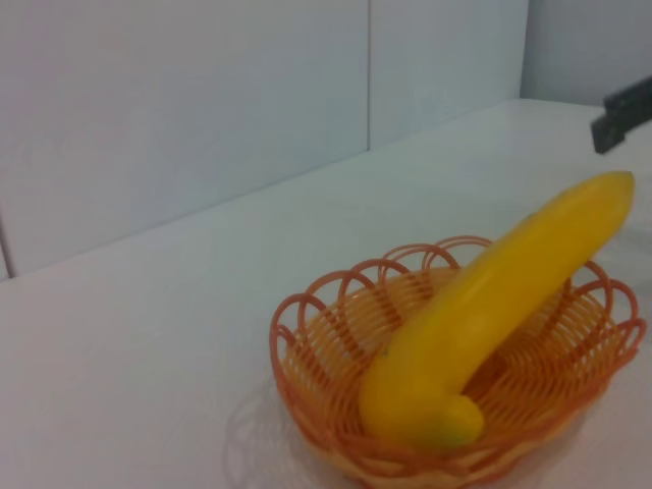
Quick one: depth of the surface at 286,19?
21.2 in
Depth of the surface at 394,39 from the viewer?
26.0 in
What's the z-distance of the surface at 342,60 from the camera?
24.0 in
From where the camera sits, does the surface at 167,64 lie nearer than the surface at 58,455? Write 1 for yes and 0 for no.
0
In this image, which is closer: the surface at 121,194 or the surface at 133,393?
the surface at 133,393
